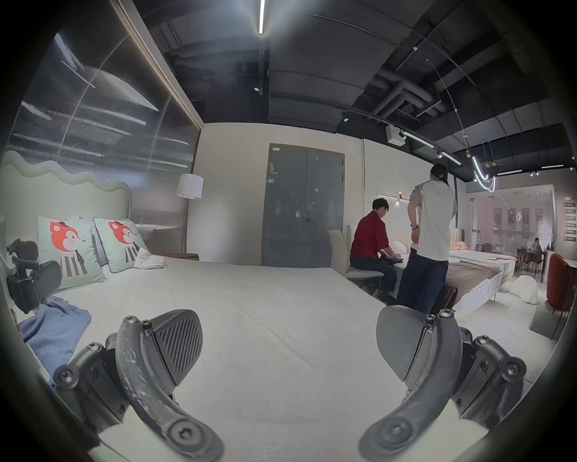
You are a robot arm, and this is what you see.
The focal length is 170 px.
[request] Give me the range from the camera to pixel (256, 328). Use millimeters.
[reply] Estimated at 476 millimeters.
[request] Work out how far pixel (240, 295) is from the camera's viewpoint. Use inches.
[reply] Around 28.3 inches.
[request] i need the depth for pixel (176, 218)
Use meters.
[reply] Pixel (176, 218) sits about 2.283 meters away.
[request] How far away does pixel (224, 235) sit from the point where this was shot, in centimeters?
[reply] 273.6 centimeters or so.
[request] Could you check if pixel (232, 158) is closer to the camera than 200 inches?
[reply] Yes
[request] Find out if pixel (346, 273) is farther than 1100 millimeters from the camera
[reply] Yes
